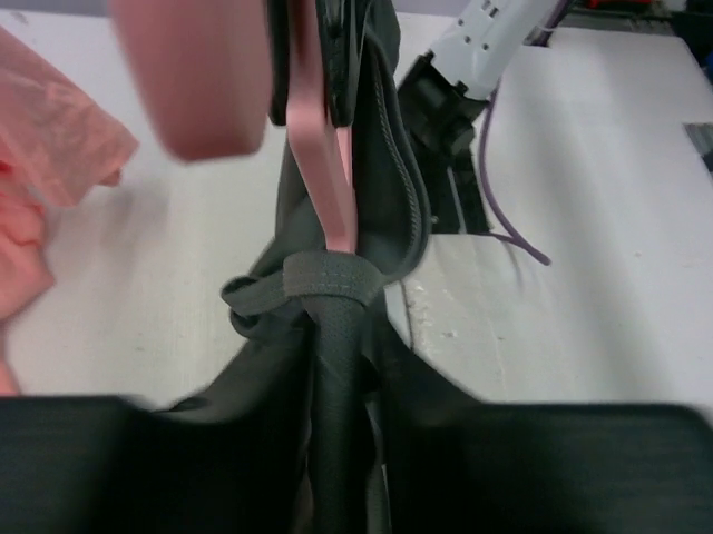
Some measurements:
(1) which is nearer, the point at <425, 111> or the point at <686, 174>
Answer in JSON.
Solution: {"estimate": "point at <425, 111>"}
(2) I want to know how far the point at <667, 33> is from the camera. Measure in cm. Answer in JSON.
Solution: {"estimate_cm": 79.6}
(3) Give me the range from the camera to the point at <281, 110>. Measure in cm. Answer in JSON.
Solution: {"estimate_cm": 8.2}
(4) Can you tell how far the point at <432, 193> is from the camera, in cm? Answer in JSON.
Solution: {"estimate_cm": 54.2}
(5) How far is the point at <425, 111> away from the point at <686, 174>, in cm? Answer in JSON.
Solution: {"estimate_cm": 47.3}
(6) Let me know the depth of the point at <636, 294>. Measure in cm. Answer in JSON.
Solution: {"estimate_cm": 53.3}
(7) Range to the point at <427, 266>, in cm? Answer in JSON.
Solution: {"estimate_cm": 49.8}
